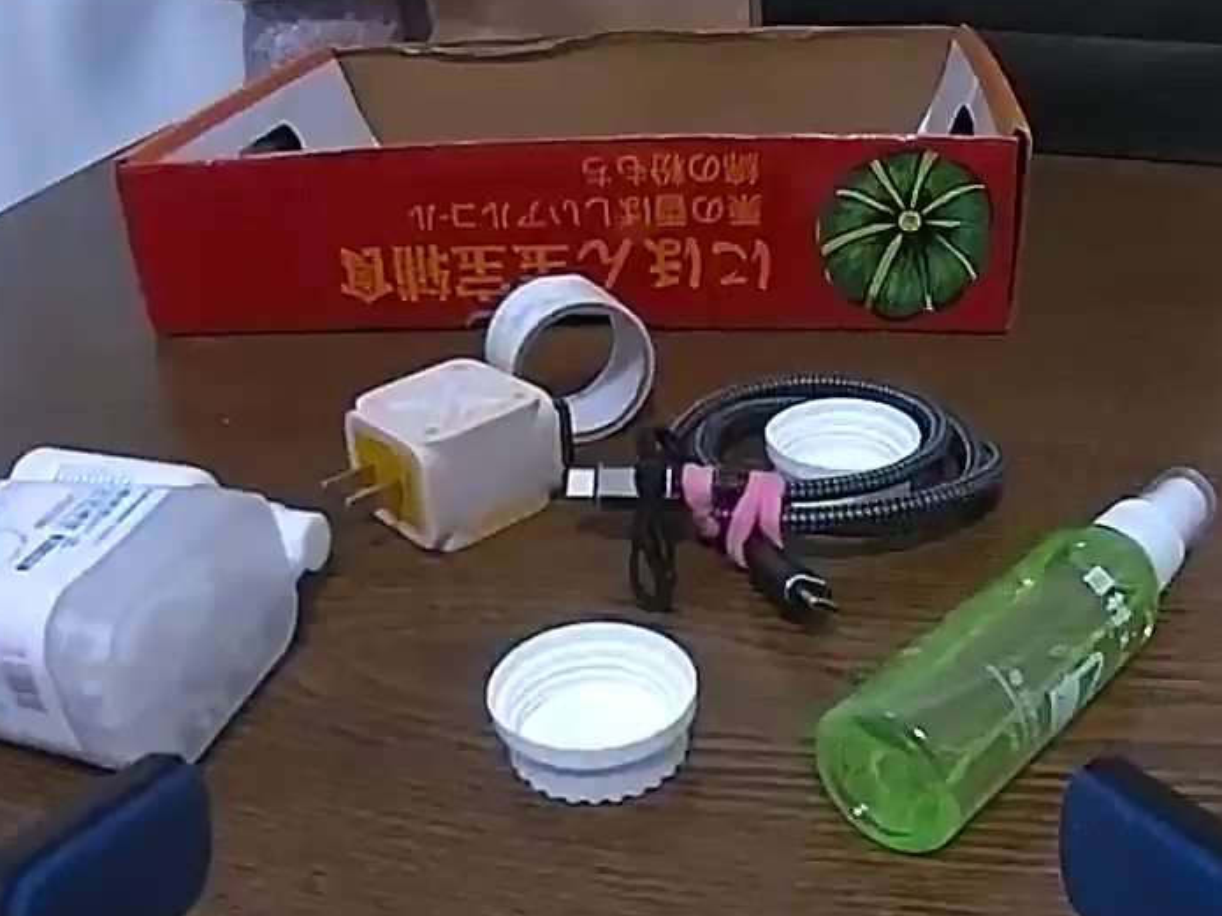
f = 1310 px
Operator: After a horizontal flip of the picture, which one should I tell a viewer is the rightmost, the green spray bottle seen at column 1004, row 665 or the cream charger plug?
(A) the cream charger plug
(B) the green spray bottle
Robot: (A) the cream charger plug
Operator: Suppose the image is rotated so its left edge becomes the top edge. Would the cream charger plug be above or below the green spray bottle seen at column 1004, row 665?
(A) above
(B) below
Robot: (A) above
